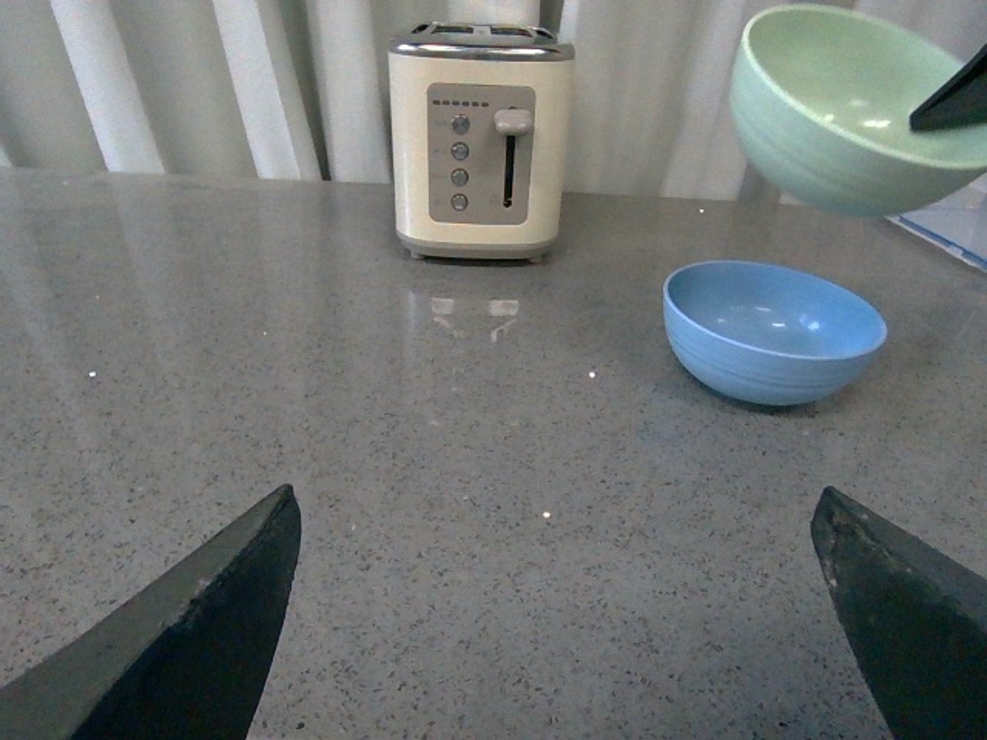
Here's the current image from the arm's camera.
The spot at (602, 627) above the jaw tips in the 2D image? no
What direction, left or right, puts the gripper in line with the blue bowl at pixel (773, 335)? right
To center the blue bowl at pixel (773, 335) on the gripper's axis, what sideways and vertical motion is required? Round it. right 20 cm, down 13 cm
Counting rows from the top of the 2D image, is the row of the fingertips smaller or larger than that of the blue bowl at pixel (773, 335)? larger
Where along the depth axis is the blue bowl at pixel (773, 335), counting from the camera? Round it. 45 cm
